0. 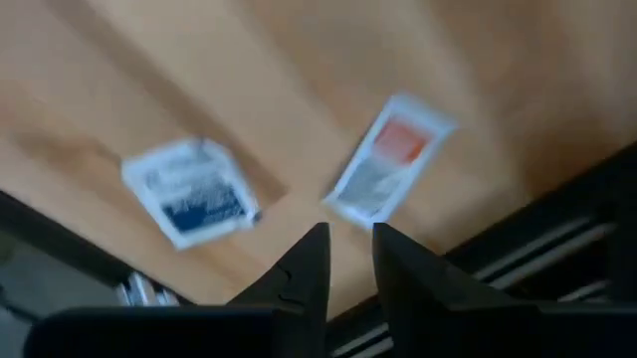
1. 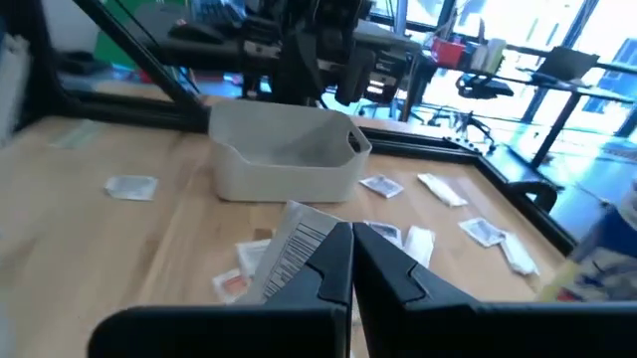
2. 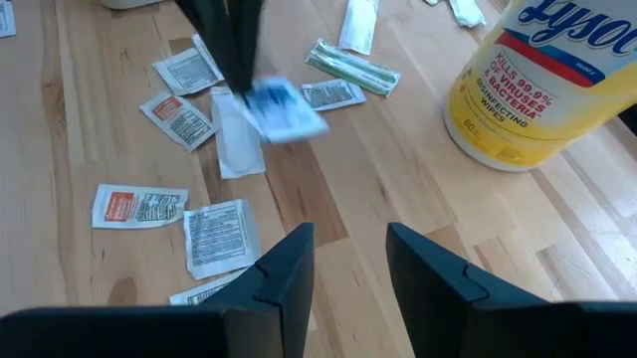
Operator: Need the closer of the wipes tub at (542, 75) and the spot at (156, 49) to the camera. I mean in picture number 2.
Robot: wipes tub at (542, 75)
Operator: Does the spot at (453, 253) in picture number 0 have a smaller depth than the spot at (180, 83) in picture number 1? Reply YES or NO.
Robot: YES
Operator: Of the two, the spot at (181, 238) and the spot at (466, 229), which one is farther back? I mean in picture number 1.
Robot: spot at (466, 229)
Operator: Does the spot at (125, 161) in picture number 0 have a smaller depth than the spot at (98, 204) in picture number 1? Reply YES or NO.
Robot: YES
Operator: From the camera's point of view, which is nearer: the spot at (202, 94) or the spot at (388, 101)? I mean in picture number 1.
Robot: spot at (388, 101)
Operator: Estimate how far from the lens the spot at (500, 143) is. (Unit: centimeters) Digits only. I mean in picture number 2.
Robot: 25.3
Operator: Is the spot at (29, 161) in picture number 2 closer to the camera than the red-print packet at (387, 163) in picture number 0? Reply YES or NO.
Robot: NO
